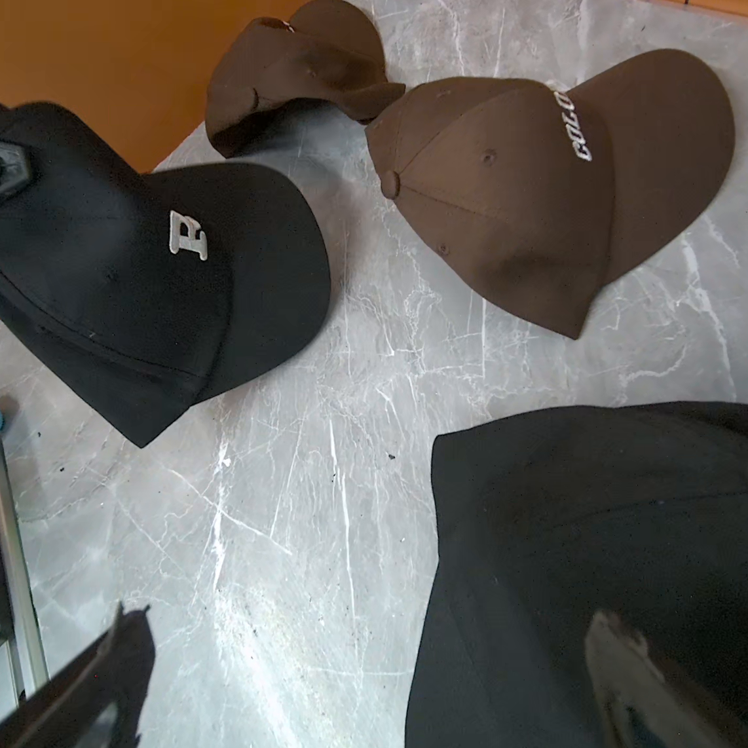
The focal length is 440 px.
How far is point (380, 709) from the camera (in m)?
0.247
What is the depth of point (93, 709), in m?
0.076
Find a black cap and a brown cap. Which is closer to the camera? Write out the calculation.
Black cap: at (152, 325), depth ≈ 28.3 cm
Brown cap: at (541, 184), depth ≈ 25.4 cm
Depths: 25.4 < 28.3
Closer: brown cap
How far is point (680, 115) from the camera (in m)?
0.287
